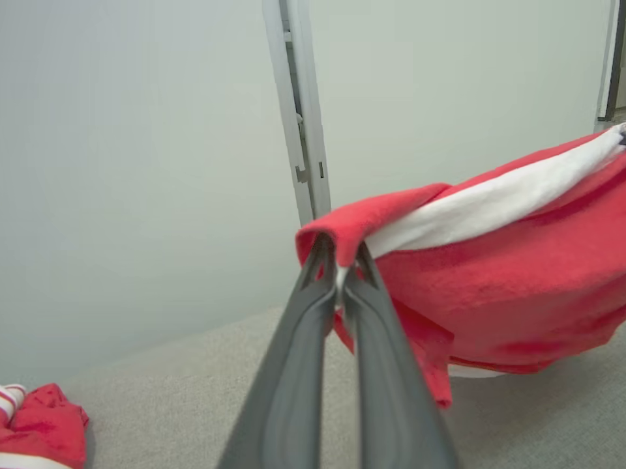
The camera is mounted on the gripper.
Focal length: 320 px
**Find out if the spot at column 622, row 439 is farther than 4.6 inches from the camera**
Yes.

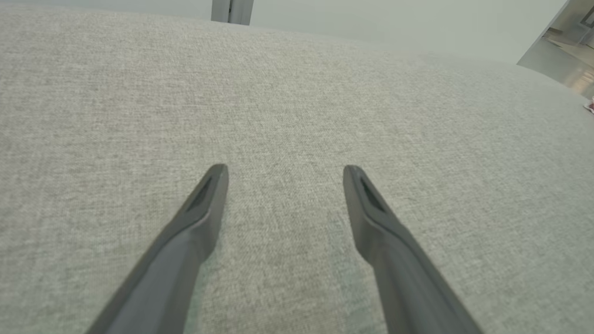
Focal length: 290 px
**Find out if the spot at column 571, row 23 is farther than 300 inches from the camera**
No.

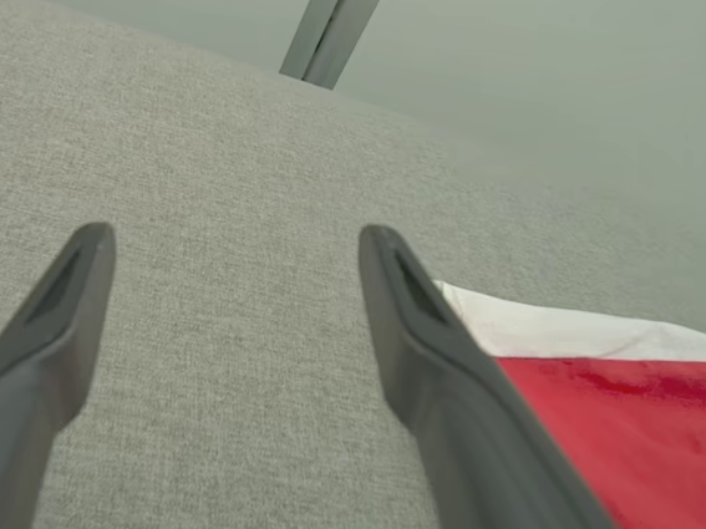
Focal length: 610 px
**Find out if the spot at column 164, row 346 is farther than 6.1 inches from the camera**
Yes.

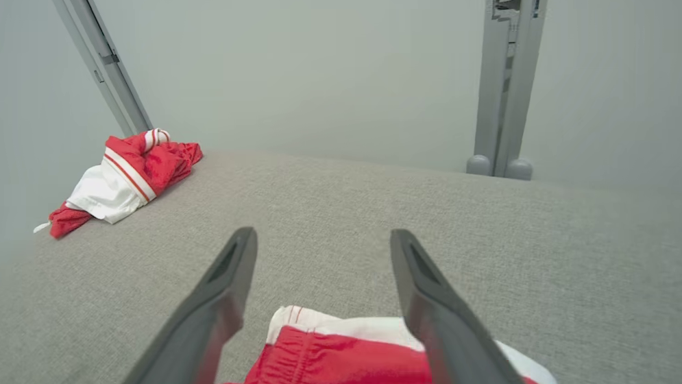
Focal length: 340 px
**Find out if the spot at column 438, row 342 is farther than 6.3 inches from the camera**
No.

